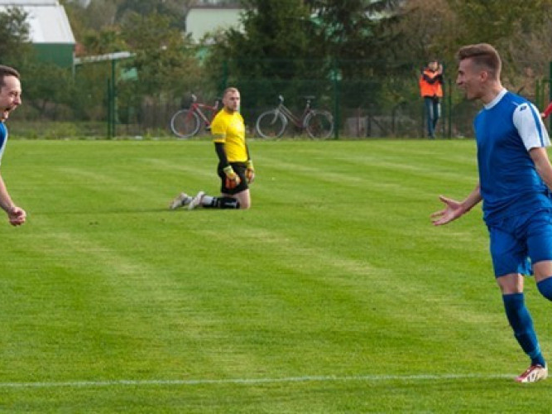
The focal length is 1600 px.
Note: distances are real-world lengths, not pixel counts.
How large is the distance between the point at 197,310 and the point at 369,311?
125cm

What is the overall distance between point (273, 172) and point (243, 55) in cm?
2263

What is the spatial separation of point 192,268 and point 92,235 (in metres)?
3.19

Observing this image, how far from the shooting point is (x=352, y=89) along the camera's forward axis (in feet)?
151

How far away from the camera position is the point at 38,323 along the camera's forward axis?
1110cm

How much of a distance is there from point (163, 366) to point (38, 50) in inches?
2616

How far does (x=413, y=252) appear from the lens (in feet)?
49.9

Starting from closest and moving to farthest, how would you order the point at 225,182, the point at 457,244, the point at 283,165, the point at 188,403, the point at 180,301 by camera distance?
1. the point at 188,403
2. the point at 180,301
3. the point at 457,244
4. the point at 225,182
5. the point at 283,165

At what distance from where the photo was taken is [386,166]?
2953 cm

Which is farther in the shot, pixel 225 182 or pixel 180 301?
pixel 225 182

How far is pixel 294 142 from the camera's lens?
1656 inches

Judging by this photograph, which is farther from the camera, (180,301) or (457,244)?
(457,244)

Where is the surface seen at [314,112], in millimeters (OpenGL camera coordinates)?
(1084, 2641, -44635)

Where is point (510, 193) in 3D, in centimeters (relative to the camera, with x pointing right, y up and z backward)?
(129, 8, -881)

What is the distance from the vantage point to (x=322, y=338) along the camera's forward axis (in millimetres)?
10409

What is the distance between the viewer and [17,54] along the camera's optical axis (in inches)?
2247

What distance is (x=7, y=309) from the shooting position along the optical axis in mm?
11781

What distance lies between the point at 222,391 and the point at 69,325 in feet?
8.48

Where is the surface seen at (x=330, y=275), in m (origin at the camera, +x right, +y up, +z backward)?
(0.47, -0.58, -13.64)

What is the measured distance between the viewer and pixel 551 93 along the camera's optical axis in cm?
4553

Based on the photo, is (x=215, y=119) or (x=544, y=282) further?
(x=215, y=119)

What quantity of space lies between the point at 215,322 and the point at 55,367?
6.12 ft

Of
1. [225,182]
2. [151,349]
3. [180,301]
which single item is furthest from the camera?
[225,182]
